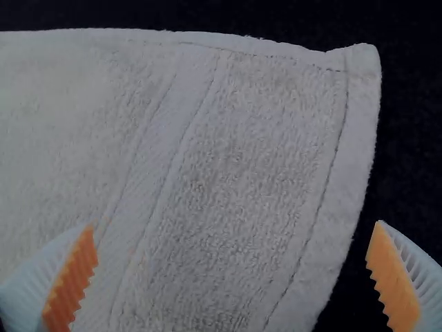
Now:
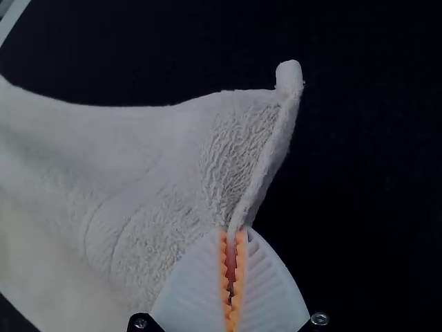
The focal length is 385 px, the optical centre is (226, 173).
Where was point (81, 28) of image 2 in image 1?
out of view
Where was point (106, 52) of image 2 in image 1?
out of view
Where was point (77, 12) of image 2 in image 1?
out of view
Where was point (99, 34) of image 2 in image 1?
out of view
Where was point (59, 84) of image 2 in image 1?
out of view
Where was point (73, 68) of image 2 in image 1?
out of view
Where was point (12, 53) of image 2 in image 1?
out of view
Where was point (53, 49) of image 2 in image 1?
out of view
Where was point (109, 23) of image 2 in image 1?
out of view
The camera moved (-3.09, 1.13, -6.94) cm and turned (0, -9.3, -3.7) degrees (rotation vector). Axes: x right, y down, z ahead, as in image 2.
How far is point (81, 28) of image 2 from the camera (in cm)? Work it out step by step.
Match in image 1: out of view, so can't triangulate
Estimated depth ≈ 38.5 cm
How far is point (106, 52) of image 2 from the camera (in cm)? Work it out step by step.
Match in image 1: out of view, so can't triangulate
Estimated depth ≈ 33.5 cm
